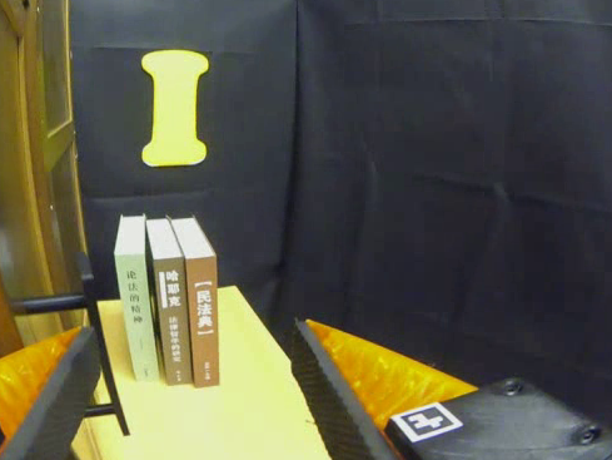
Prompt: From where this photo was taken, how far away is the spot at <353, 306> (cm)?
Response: about 106.2 centimetres

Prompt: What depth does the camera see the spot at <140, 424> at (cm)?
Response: about 49.5 centimetres

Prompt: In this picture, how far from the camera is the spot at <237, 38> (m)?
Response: about 0.906 metres

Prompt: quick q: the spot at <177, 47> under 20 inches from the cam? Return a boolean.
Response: false

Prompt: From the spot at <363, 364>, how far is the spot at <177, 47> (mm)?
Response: about 949 millimetres

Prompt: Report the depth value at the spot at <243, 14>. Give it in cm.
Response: about 89.1 centimetres

